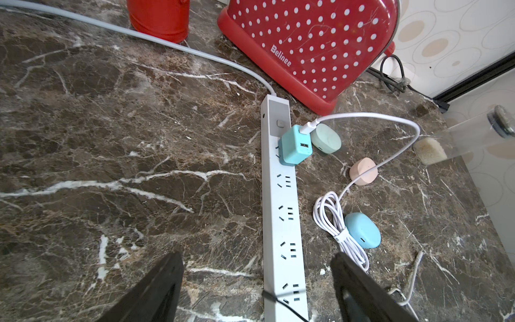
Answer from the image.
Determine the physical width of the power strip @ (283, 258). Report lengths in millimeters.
50 mm

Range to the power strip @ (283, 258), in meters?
0.218 m

